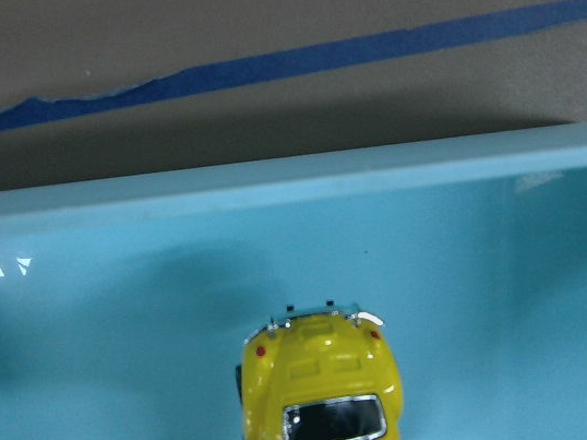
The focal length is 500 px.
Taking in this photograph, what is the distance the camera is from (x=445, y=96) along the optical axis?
20.0cm

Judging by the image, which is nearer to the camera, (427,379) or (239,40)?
(239,40)

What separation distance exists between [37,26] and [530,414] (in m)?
0.27

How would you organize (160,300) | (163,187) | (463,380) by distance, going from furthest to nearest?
(463,380) → (160,300) → (163,187)

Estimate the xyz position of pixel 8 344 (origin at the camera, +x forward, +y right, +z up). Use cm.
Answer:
(20.8, -11.8, -5.2)

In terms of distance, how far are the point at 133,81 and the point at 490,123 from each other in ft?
0.47

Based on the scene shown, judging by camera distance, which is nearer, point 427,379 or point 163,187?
point 163,187

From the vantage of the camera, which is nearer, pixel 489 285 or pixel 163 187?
pixel 163 187

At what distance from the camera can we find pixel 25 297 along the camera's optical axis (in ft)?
0.67

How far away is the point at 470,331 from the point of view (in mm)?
225

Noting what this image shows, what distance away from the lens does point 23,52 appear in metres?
0.18

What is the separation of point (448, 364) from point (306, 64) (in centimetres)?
14.4

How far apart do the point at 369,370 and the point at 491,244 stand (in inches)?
4.23

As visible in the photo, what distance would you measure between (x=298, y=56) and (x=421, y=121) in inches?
2.19

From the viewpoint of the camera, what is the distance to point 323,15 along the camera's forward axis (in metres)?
0.19

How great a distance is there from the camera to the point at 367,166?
12.1 cm

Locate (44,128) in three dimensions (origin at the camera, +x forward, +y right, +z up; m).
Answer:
(0.190, -0.096, 0.035)

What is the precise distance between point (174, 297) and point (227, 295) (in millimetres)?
22

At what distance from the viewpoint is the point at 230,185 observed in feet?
0.37

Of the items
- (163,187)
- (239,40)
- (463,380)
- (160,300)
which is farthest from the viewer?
(463,380)

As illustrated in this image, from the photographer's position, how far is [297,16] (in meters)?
0.19

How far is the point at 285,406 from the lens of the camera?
13.0cm

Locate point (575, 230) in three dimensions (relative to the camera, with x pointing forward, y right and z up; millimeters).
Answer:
(219, 121, -5)
